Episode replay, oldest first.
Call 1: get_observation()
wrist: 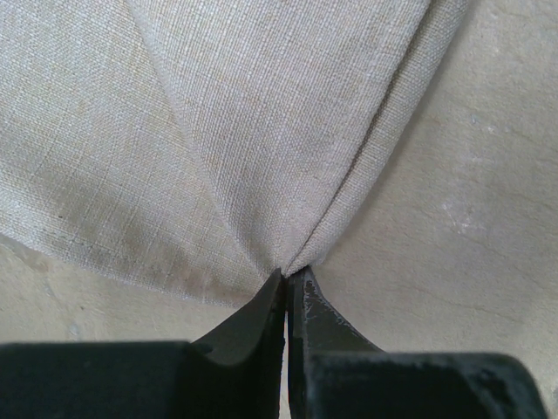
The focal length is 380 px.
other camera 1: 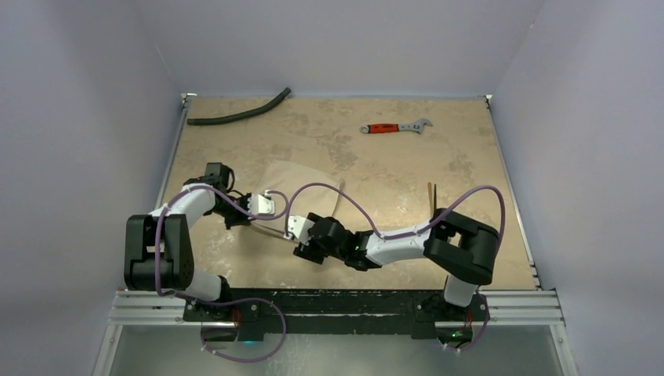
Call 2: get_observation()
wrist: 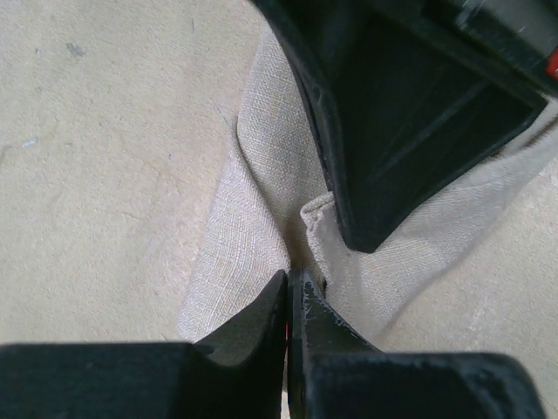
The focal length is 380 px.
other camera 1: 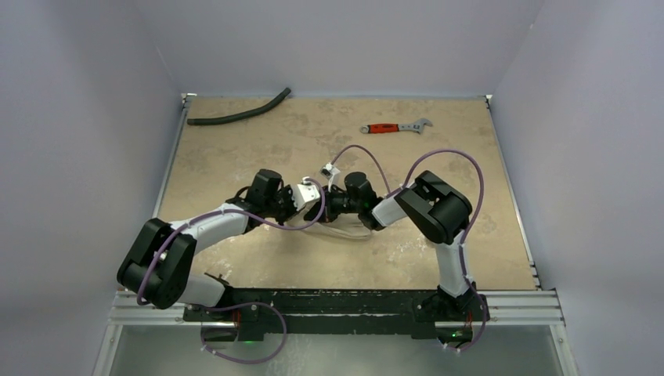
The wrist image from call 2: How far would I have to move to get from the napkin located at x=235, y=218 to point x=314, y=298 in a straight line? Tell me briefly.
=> I get 6.9 centimetres.
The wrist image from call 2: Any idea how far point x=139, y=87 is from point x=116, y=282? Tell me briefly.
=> Estimated: 9.7 centimetres.
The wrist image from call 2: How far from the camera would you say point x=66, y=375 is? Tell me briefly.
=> About 3.5 centimetres from the camera.
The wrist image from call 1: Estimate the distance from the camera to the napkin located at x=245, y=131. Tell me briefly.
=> Approximately 13.6 centimetres.
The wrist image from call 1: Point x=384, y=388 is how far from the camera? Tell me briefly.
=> About 3.1 centimetres.
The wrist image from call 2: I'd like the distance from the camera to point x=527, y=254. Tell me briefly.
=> Around 14.9 centimetres.
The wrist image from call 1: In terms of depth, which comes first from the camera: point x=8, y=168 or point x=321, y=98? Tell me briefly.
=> The nearer one is point x=321, y=98.
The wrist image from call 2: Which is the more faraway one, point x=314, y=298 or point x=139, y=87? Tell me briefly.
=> I'd go with point x=139, y=87.
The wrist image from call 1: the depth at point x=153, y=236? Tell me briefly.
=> It's about 16.0 centimetres away.
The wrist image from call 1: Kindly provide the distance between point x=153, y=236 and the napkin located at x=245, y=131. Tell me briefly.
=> Around 6.1 centimetres, point to point.
